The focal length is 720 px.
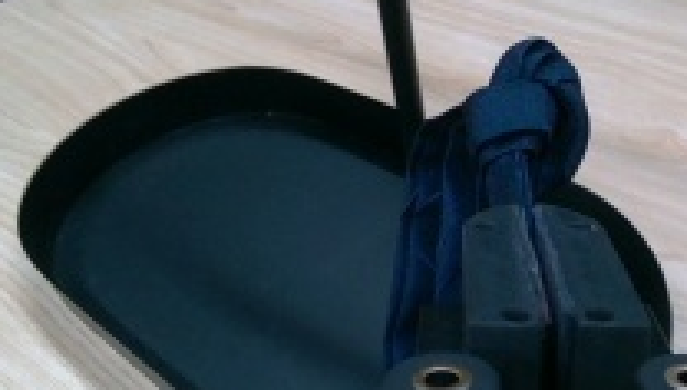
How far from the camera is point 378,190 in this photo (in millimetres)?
338

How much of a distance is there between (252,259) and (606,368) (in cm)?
25.5

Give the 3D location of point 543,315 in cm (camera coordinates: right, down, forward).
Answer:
(2.3, 1.4, 7.9)

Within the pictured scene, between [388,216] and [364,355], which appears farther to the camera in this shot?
[388,216]

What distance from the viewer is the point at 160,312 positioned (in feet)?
1.015

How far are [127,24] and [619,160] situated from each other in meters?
0.352

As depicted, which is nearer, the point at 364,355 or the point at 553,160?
the point at 553,160

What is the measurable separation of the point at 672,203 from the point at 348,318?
149 millimetres

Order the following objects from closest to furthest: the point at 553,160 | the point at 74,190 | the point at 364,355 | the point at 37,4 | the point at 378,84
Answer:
the point at 553,160 < the point at 364,355 < the point at 74,190 < the point at 378,84 < the point at 37,4

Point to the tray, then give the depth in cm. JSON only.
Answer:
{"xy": [216, 226], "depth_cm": 34.2}

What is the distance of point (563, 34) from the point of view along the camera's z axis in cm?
41.4

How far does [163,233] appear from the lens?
34.8 centimetres

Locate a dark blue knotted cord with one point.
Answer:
(526, 107)

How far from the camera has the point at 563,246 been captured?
9.3cm

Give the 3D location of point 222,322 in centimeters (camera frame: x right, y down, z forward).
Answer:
(-4.7, 5.1, 29.7)

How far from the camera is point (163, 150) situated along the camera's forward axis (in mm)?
397

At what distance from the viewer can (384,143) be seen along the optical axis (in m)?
0.348

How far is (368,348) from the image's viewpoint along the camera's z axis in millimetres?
271

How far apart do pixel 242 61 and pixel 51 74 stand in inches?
4.87
